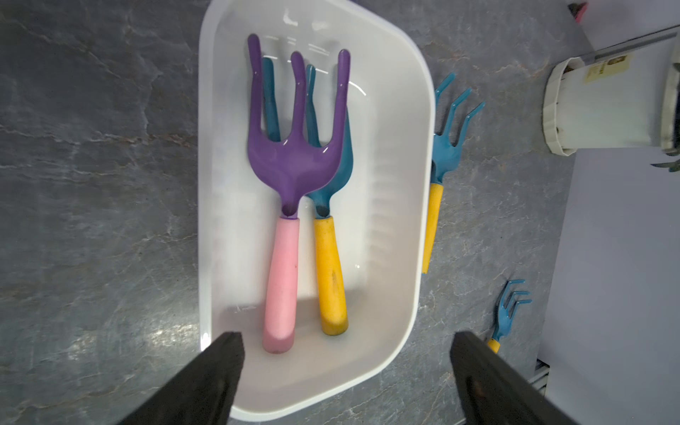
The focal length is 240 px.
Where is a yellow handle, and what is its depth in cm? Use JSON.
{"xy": [329, 272], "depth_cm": 20.7}
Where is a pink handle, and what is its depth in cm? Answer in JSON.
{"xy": [282, 285], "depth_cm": 18.3}
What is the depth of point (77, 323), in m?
0.147
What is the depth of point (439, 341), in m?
0.341
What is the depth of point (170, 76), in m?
0.156
